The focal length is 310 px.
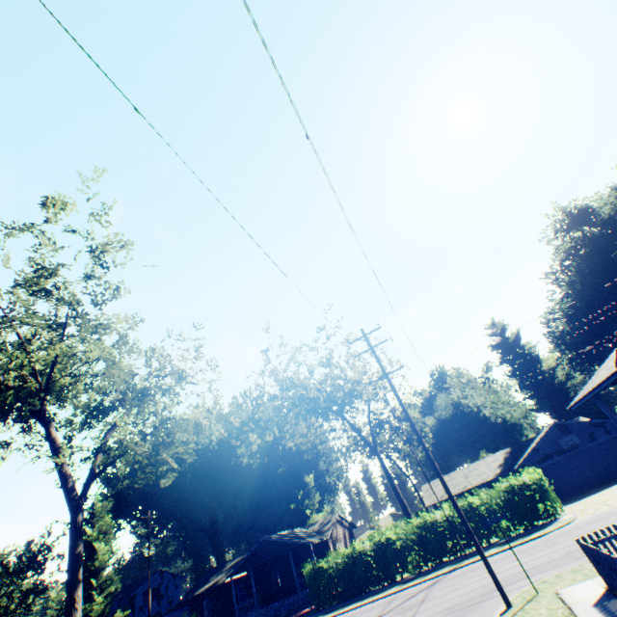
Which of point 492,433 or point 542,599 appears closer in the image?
point 542,599

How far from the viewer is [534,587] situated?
10.7 metres

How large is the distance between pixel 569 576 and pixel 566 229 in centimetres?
5376

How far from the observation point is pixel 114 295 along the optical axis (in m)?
16.5

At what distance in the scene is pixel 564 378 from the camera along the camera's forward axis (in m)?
47.1

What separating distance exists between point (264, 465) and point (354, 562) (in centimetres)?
3259

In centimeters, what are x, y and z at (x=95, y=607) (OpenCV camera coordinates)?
(-2420, 3408, 3512)

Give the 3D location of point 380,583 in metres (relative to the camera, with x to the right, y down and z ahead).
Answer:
(5.45, 20.87, 23.39)

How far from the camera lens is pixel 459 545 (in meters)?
22.4

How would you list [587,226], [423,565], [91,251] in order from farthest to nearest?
[587,226] → [423,565] → [91,251]

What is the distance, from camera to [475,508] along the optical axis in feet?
75.4

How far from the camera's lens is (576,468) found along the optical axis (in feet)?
95.2

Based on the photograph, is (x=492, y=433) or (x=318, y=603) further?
(x=492, y=433)

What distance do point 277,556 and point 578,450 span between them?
32.2m

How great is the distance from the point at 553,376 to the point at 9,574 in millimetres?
88014

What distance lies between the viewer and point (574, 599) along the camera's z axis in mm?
9133

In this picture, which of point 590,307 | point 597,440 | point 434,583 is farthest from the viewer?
point 590,307

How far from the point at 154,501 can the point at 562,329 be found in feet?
242

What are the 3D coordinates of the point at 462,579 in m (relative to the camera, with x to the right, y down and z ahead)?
(8.17, 14.42, 16.39)

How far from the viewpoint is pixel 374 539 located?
2448cm

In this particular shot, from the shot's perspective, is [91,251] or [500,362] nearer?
[91,251]

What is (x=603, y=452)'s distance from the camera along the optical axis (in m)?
28.8

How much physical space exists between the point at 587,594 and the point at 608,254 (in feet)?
169
